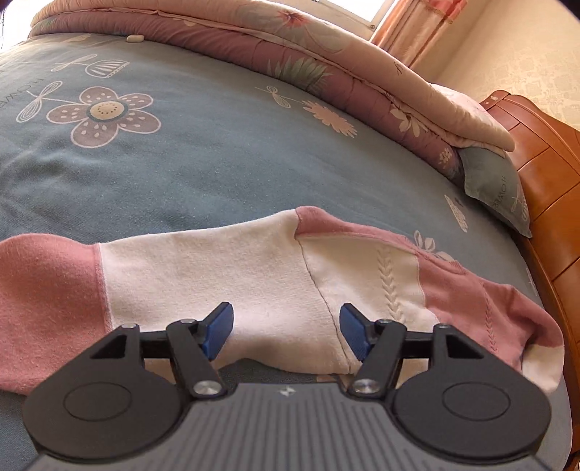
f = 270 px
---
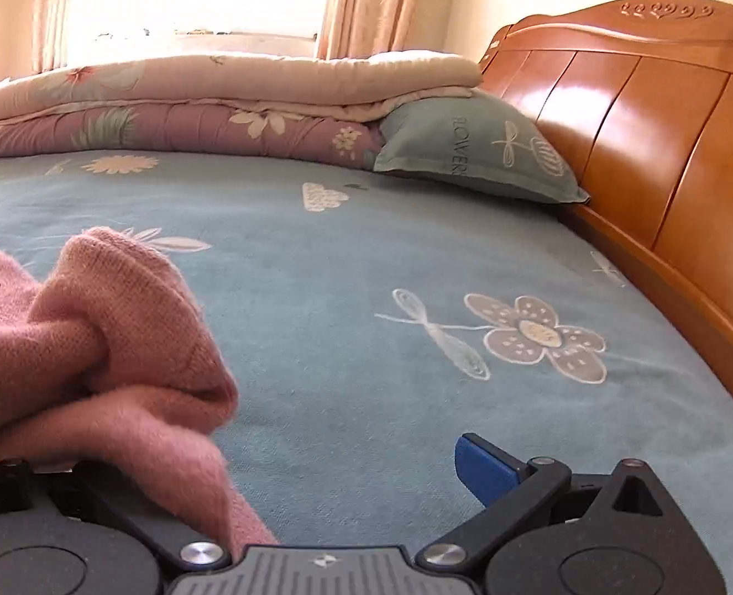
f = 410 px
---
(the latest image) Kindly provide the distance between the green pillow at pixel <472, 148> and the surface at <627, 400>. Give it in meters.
Estimated: 0.56 m.
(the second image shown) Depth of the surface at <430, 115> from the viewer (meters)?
Roughly 0.76 m.
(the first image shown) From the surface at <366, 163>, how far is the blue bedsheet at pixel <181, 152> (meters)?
They're about 0.36 m apart.
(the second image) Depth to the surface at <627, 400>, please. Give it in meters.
I'd say 0.31 m.
